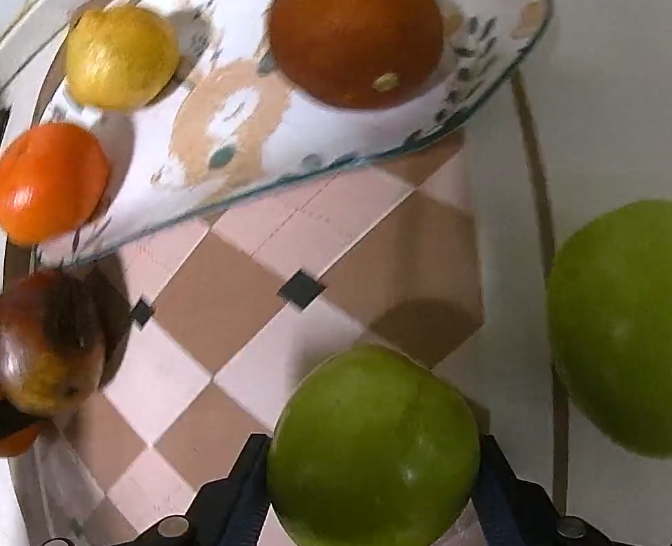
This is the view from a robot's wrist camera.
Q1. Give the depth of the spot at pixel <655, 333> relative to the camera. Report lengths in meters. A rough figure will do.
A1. 0.06 meters

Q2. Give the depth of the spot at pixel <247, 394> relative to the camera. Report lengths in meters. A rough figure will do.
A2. 0.15 meters

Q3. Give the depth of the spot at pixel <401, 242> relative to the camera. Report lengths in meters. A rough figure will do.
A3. 0.14 meters

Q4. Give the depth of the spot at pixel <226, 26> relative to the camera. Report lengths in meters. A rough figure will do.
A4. 0.18 meters

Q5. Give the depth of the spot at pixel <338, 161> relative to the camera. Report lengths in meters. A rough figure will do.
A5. 0.12 meters

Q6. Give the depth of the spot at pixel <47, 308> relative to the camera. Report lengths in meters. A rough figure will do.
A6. 0.15 meters

